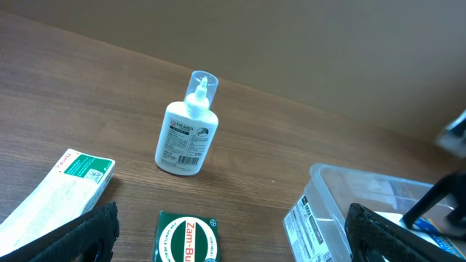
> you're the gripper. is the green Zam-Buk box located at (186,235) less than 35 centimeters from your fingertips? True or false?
true
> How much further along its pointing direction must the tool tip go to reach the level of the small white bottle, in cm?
Around 17.0 centimeters forward.
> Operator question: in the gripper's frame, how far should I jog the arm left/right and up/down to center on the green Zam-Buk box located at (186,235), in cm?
You'd move 4.5 centimeters left and 11.6 centimeters down.
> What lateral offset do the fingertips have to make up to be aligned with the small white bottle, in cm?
Close to 4.8 centimeters left.
